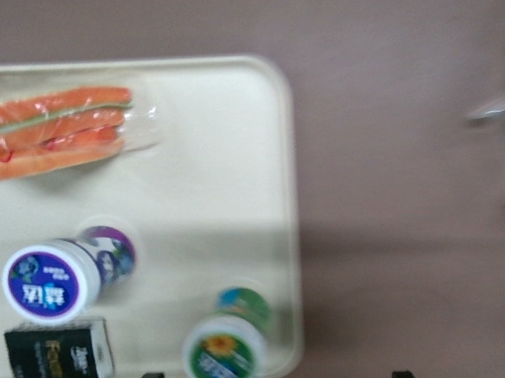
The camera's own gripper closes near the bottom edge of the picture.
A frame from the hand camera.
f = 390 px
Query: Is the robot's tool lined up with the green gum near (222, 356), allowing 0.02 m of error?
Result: No
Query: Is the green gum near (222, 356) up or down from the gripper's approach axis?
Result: Down
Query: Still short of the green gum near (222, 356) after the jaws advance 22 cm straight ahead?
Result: No
